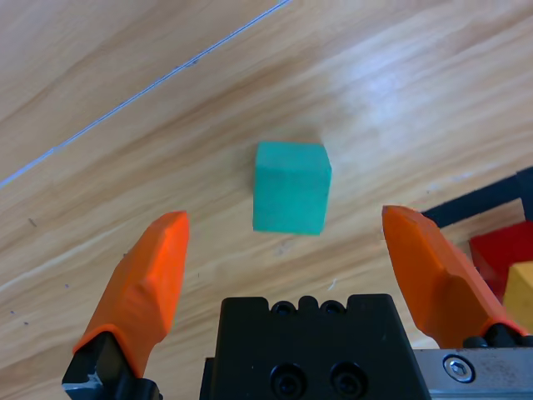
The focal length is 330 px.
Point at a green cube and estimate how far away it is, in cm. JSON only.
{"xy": [291, 187], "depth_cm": 17.2}
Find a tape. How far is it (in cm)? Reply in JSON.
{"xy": [483, 201], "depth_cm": 21.6}
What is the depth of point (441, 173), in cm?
20.7
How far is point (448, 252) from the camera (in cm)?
9.9
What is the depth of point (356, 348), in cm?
6.4
